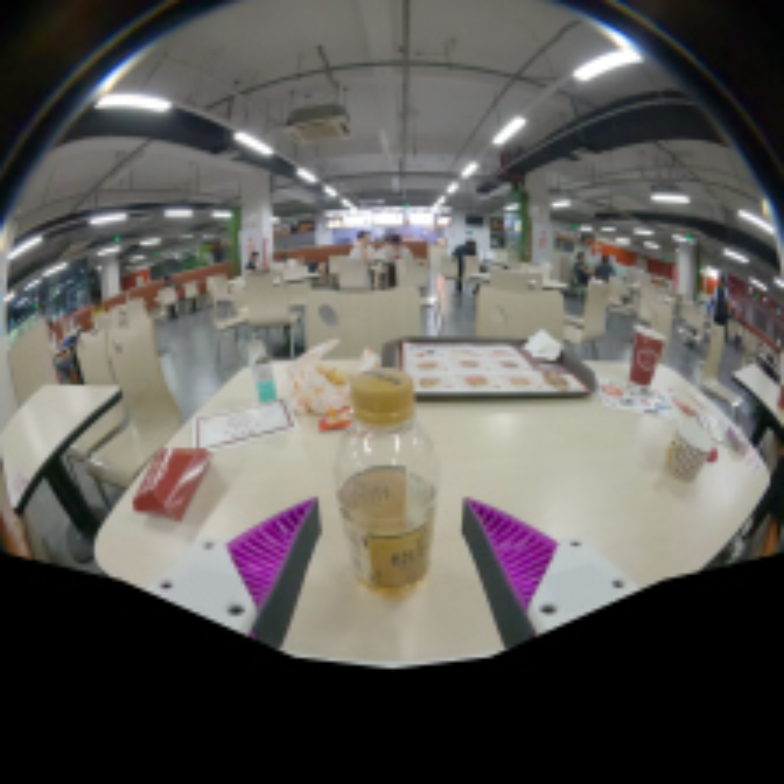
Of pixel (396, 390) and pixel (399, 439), pixel (399, 439) is lower.
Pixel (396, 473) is 14.2 cm above the tabletop.
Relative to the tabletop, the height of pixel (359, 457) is 14.7 cm.
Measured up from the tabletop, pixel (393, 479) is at 14.0 cm.
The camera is 24.1 cm above the tabletop.
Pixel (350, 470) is 14.0 cm above the tabletop.
